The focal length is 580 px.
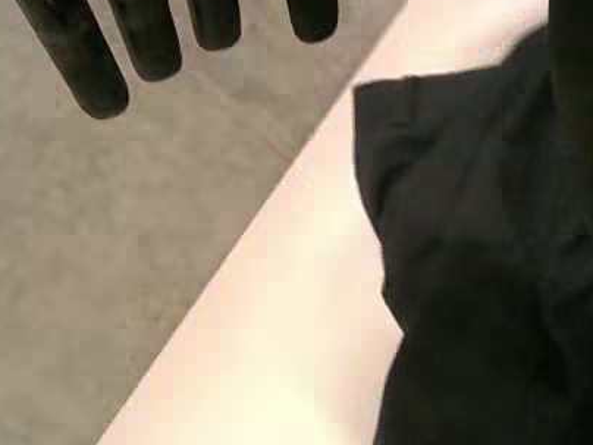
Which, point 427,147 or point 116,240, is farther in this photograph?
point 116,240

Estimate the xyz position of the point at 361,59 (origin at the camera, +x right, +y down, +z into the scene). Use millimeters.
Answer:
(94, -234, 822)

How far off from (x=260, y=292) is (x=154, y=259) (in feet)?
0.629

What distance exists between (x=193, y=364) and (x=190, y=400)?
0.055 meters

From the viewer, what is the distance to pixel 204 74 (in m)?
0.737

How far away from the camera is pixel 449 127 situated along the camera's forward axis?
39.6 cm

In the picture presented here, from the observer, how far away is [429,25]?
70.0 cm

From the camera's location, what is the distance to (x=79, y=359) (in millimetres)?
713

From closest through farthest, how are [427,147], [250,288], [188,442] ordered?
[427,147], [188,442], [250,288]

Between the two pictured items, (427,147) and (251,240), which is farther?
(251,240)

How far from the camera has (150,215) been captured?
0.729 metres

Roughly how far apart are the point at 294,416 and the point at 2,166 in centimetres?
45.1

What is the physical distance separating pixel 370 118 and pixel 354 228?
12.8 cm

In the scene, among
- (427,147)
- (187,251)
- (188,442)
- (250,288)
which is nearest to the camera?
(427,147)

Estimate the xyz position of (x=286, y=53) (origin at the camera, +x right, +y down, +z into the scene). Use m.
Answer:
(-0.013, -0.229, 0.778)

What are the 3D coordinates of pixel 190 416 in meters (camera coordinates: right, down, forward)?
(-0.103, 0.189, 0.566)

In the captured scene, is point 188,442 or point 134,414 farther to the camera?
point 134,414

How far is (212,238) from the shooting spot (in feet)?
2.507

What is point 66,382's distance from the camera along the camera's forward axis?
710 mm

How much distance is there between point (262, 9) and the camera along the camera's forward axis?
758mm

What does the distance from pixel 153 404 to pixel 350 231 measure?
0.313 metres

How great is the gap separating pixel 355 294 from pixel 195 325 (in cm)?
30.1

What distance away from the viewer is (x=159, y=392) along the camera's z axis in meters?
0.667
